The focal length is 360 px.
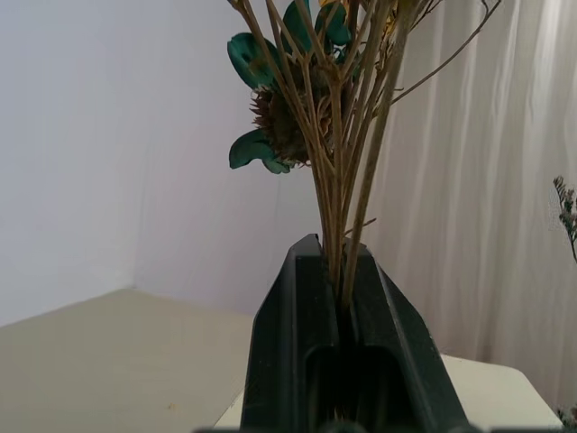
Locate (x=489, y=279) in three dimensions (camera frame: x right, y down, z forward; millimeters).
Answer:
(690, 211, 1211)

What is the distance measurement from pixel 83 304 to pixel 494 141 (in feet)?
4.280

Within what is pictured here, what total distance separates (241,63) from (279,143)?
0.091 ft

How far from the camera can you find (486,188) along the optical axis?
4.011ft

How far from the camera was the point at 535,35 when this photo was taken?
118.1 centimetres

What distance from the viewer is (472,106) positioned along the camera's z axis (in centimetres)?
124.1

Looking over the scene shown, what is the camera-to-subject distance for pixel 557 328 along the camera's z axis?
1143mm

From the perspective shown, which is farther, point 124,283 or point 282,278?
point 124,283

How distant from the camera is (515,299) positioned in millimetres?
1182

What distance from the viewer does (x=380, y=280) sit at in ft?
0.221

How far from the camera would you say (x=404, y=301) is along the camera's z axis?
0.065 metres

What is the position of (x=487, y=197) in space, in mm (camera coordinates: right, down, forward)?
(688, -72, 1221)

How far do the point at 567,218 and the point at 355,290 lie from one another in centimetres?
139.5

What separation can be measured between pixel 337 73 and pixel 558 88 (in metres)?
1.464

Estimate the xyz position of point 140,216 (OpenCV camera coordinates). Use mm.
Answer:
(-335, -2, 800)

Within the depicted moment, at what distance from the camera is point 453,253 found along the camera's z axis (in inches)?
49.31

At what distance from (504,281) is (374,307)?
53.36 inches

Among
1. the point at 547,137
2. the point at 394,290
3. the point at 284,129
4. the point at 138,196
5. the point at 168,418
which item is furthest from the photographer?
the point at 547,137

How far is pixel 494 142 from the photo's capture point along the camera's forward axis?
1218mm

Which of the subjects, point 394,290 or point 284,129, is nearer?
point 394,290

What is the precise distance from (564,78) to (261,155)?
1475mm

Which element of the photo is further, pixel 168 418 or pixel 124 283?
pixel 124 283

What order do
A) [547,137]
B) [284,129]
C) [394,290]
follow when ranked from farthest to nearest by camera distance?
[547,137] → [284,129] → [394,290]
